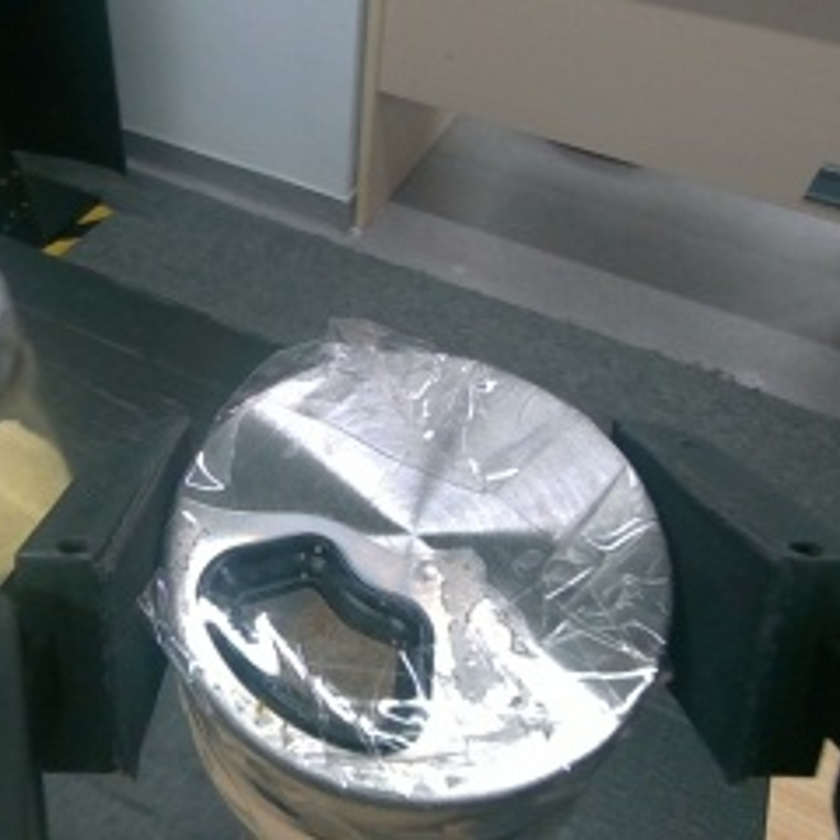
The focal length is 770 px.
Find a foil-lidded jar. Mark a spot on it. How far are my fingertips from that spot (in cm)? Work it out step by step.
Where the fingertips would meet: pixel (392, 465), depth ≈ 11.2 cm
Foil-lidded jar: pixel (414, 579), depth ≈ 7.8 cm
Ahead = object depth − fingertip depth = 7.8 − 11.2 = -3.4 cm
Right of the fingertips ≈ 0.0 cm
Down from the fingertips ≈ 1.0 cm
Straight-line distance = √(ahead² + right² + down²) = √((-3.4)² + 0.0² + 1.0²) = 3.5 cm
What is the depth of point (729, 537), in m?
0.077
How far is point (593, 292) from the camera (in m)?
1.794
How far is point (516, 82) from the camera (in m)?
1.387
